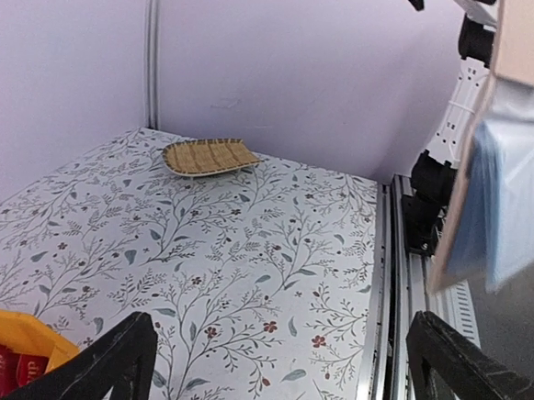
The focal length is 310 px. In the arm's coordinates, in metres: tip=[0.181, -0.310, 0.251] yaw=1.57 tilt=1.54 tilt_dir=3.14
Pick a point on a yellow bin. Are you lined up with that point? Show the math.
Yellow bin: pixel (33, 339)
Where the gripper would land if lowered straight down: below the picture
Gap right in the picture ~ -0.243 m
Gap up in the picture ~ 0.064 m
Picture right, in the arm's axes = (cos(yaw), sin(yaw)) = (cos(1.57), sin(1.57)) = (0.001, 1.000)
Picture up, in the arm's axes = (-sin(yaw), cos(yaw)) = (-1.000, 0.001)
Move = gap right * picture right + gap up * picture up = -0.243 * (0.001, 1.000) + 0.064 * (-1.000, 0.001) = (-0.064, -0.243) m
New position = tip + move = (0.181, -0.310) + (-0.064, -0.243) = (0.117, -0.553) m
Length of the move = sqrt((-0.064)**2 + (-0.243)**2) = 0.251 m
Lined up (within 0.02 m)? 0.251 >= 0.02, so no
